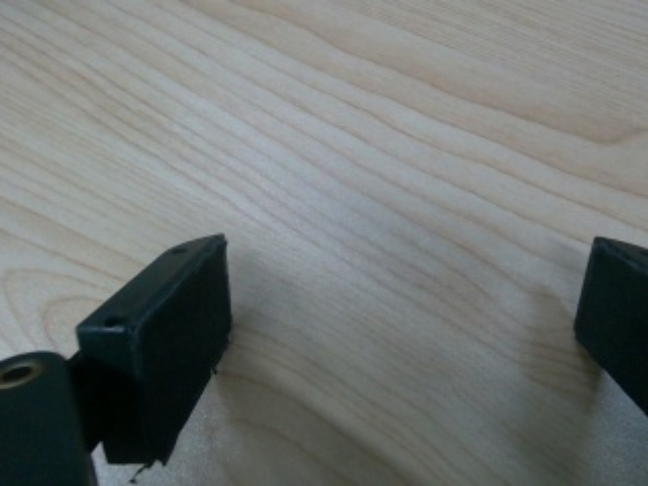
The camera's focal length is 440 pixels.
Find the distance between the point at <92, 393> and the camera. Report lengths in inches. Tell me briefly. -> Maybe 2.5 inches.
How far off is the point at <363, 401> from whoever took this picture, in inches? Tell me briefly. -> 3.8 inches from the camera.
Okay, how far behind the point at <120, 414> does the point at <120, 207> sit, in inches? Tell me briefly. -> The point at <120, 207> sits 2.3 inches further back.
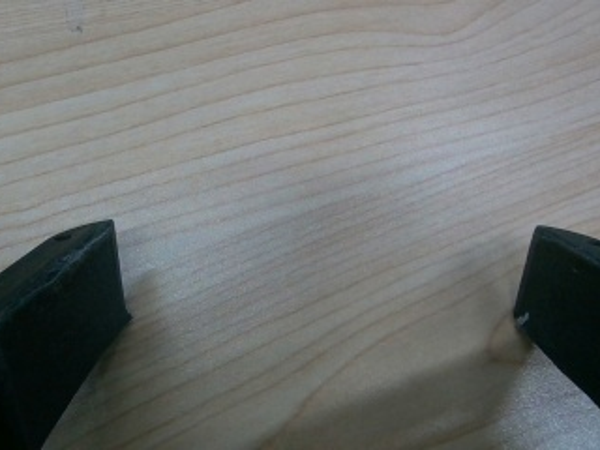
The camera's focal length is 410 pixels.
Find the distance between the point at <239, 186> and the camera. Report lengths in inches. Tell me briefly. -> Maybe 4.9 inches.
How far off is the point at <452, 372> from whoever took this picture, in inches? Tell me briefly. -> 4.4 inches from the camera.
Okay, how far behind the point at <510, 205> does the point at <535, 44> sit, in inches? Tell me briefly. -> The point at <535, 44> sits 1.0 inches further back.
